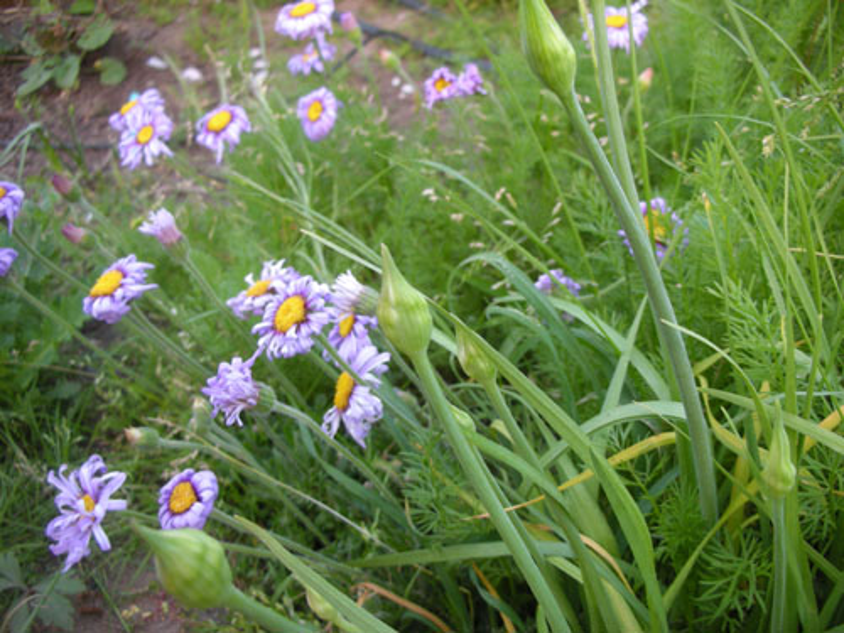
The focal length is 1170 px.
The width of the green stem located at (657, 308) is 0.8 cm.
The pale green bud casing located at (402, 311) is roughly 1.9 cm across.
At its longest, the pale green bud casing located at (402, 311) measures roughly 4.4 cm.
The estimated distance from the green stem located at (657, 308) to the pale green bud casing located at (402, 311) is 11.2 cm.
